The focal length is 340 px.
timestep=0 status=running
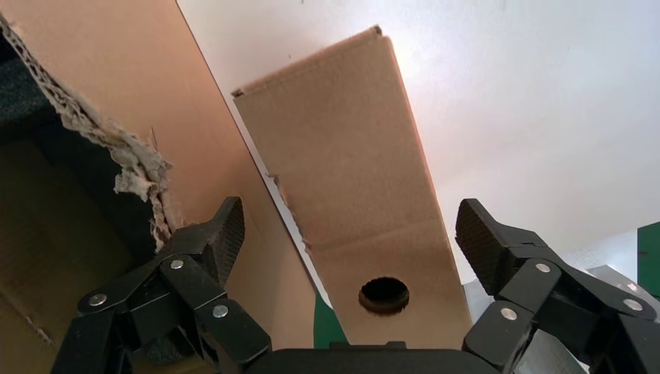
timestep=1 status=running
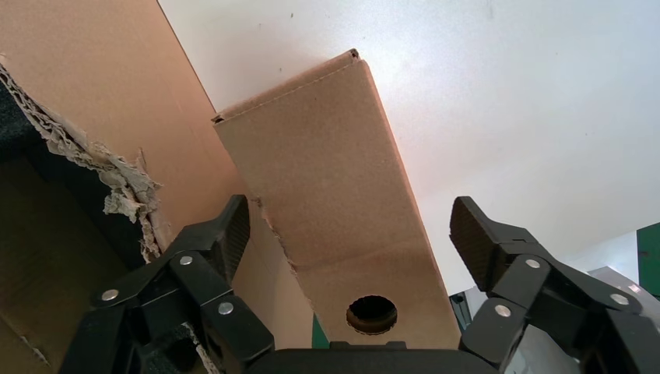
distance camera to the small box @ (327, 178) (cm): 11
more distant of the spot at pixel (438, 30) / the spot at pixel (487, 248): spot at pixel (438, 30)
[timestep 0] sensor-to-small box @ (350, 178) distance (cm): 11
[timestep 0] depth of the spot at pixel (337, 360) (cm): 7
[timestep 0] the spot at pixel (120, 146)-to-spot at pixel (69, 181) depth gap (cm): 29
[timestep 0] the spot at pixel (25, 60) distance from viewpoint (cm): 13
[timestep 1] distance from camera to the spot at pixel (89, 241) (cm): 47
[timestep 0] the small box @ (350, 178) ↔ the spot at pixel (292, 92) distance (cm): 3
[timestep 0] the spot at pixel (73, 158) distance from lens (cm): 42
